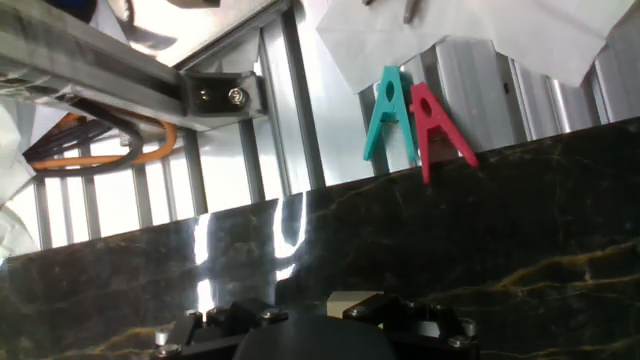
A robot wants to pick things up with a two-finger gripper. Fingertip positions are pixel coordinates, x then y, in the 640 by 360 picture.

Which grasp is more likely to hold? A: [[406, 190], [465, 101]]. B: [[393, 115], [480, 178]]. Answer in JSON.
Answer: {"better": "A", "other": "finger_hits_object"}

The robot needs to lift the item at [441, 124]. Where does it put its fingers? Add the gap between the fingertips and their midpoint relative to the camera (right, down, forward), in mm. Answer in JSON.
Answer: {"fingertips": [[363, 106], [495, 157]], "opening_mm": 81, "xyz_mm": [60, -26, 262]}

